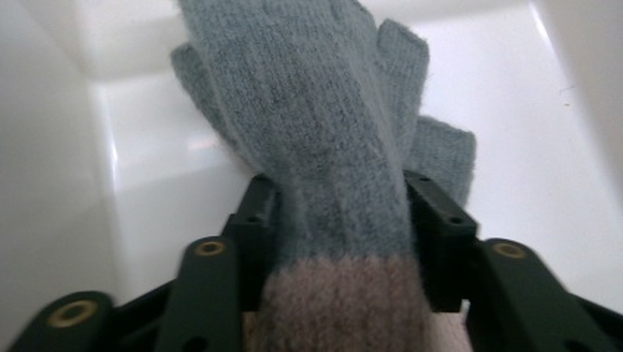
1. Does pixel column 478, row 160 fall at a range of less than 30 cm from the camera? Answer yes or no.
Yes
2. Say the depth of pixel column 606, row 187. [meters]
Roughly 0.142 m.
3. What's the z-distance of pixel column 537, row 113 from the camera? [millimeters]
147 mm, roughly.
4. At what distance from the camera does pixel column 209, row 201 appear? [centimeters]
Depth: 13.2 cm.
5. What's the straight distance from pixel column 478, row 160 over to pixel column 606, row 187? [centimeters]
Around 5.9 cm, point to point.
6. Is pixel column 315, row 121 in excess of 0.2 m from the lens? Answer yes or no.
No
